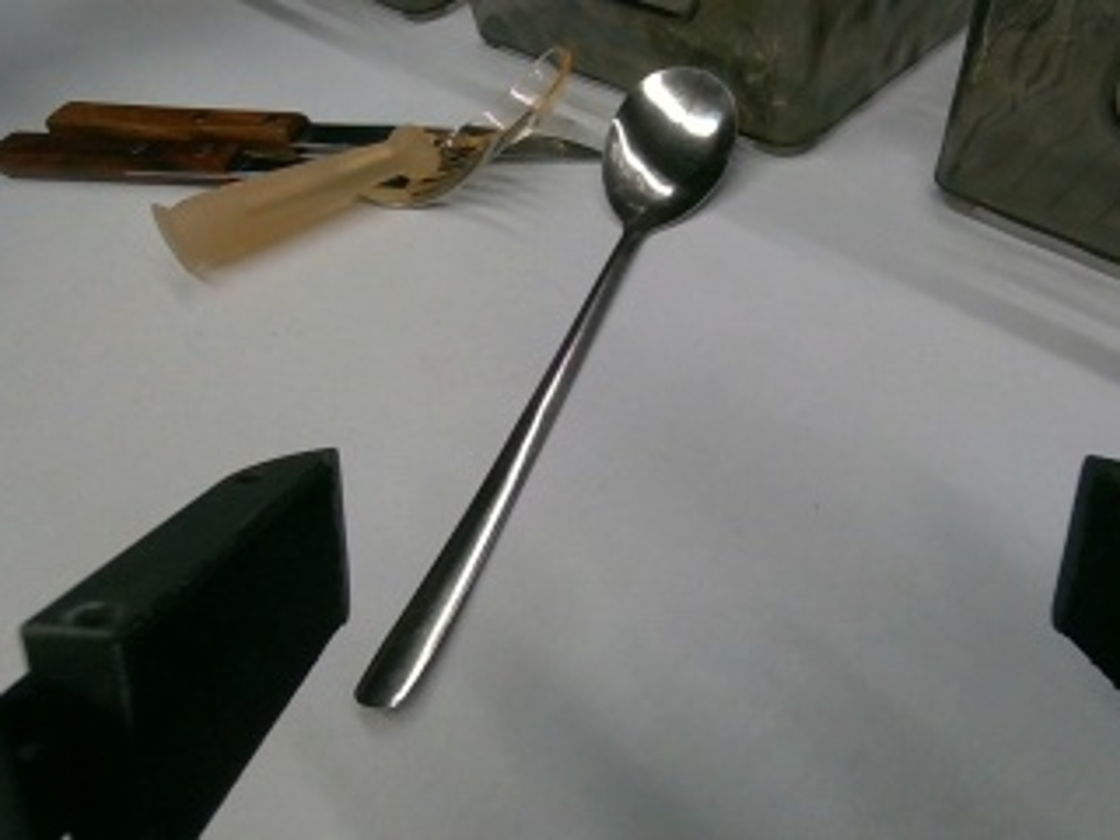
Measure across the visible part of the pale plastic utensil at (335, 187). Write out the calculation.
Physical size ≈ 11.9 cm
Opposite edges: (175, 251), (556, 101)
Size in pixels = √((556 − 175)² + (251 − 101)²) = 409 px
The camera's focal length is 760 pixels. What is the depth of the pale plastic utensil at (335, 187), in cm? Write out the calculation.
Depth = focal length × physical size / size in pixels = 760 × 11.9 / 409 = 22.1 cm
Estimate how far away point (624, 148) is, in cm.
20.7
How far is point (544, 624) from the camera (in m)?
0.138
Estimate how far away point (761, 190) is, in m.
0.210
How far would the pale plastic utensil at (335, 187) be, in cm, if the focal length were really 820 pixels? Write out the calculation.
Depth = focal length × physical size / size in pixels = 820 × 11.9 / 409 = 23.9 cm
